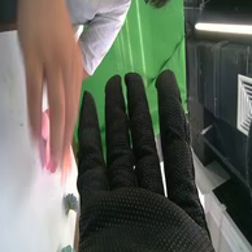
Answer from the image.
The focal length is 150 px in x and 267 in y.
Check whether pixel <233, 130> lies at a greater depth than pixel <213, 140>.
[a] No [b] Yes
a
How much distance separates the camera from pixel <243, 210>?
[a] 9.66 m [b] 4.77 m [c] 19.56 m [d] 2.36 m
d
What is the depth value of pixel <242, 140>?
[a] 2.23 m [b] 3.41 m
a
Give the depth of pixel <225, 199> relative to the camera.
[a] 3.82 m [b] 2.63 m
b
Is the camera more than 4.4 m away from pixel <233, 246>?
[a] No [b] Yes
a
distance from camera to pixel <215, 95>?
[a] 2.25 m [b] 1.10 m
a
